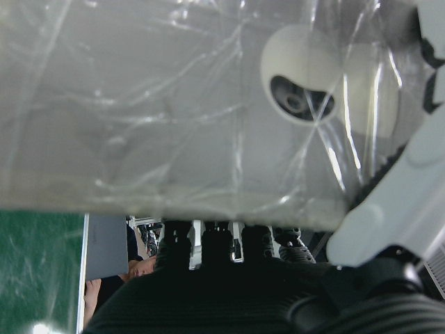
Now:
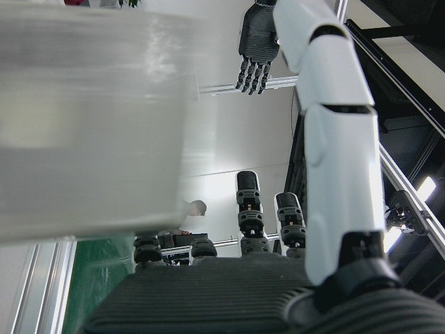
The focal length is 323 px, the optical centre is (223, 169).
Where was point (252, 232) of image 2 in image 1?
moved
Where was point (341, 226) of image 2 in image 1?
moved
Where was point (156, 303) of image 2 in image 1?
on the gripper
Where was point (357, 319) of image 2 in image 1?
on the gripper
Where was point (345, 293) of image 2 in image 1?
on the gripper
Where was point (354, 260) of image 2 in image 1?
on the gripper
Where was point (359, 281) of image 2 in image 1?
on the gripper
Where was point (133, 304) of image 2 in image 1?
on the gripper
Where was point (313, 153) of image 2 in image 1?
moved
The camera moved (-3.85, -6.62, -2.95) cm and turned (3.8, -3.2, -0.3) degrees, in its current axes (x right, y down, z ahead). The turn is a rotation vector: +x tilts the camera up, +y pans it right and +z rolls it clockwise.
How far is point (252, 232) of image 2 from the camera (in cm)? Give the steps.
Match in image 1: it moved, so can't triangulate
Depth ≈ 20.8 cm
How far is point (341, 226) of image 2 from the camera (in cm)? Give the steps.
Match in image 1: it moved, so can't triangulate
Depth ≈ 10.0 cm
